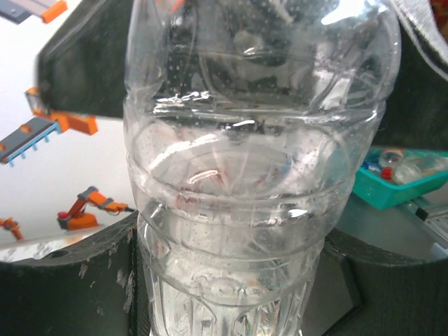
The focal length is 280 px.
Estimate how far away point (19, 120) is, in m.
0.575
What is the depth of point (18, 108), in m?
0.563
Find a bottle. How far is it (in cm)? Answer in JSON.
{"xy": [414, 168], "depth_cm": 74.0}
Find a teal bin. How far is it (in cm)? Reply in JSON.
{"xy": [383, 195], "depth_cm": 70.5}
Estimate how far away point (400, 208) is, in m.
0.775
